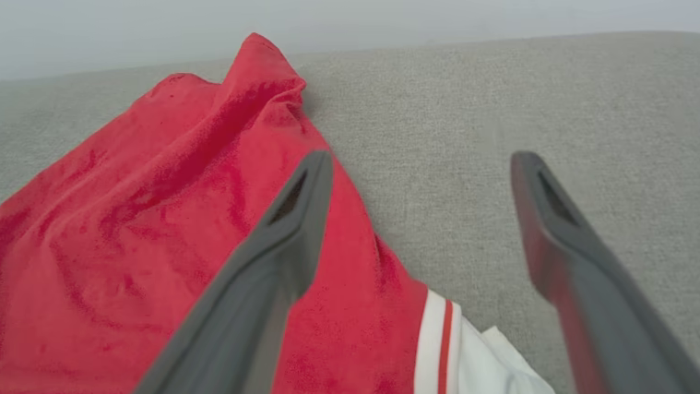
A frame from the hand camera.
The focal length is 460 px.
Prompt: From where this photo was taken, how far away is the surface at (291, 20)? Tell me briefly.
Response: That's 63.5 cm.

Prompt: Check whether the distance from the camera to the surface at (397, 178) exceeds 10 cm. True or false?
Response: true

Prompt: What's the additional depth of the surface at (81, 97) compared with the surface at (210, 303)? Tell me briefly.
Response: About 42.0 cm.

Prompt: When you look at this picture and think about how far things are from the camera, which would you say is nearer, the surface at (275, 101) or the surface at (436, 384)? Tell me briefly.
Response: The surface at (436, 384) is in front.

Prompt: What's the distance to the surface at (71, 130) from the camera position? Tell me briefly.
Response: The camera is 43.8 cm from the surface at (71, 130).

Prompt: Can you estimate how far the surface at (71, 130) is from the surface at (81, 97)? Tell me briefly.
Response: 7.6 cm or so.

